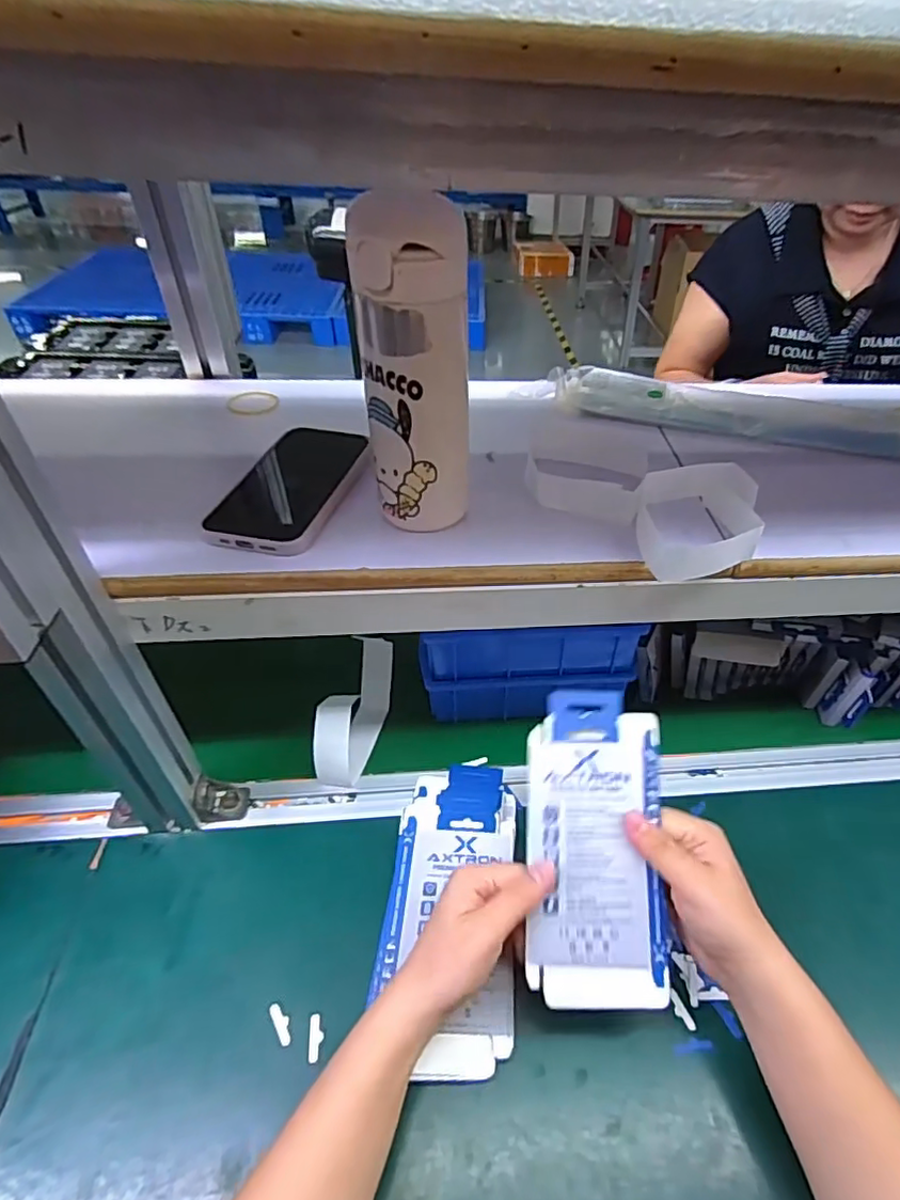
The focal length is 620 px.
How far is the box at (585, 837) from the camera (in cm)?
40.4
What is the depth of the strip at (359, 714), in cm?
56.3
